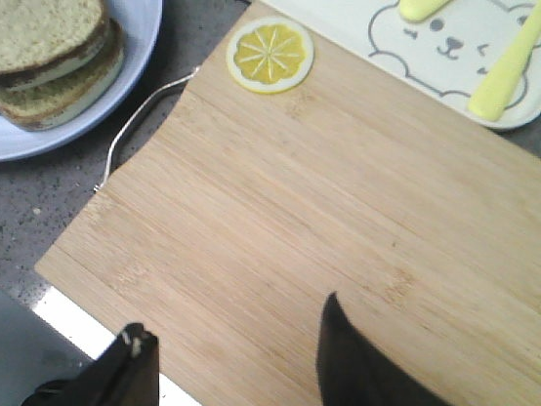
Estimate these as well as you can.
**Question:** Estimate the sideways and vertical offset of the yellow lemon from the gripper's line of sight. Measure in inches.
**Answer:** Move the gripper 1.0 inches to the right and 2.6 inches up.

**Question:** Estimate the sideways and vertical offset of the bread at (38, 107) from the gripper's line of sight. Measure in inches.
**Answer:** Move the gripper 5.1 inches to the left and 1.2 inches up.

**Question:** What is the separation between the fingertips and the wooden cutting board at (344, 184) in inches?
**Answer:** The gap is 8.2 inches.

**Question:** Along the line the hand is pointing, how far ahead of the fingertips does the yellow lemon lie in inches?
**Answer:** 9.9 inches in the pointing direction.

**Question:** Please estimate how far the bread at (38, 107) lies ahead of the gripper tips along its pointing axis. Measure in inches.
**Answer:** 9.1 inches from the fingertips.

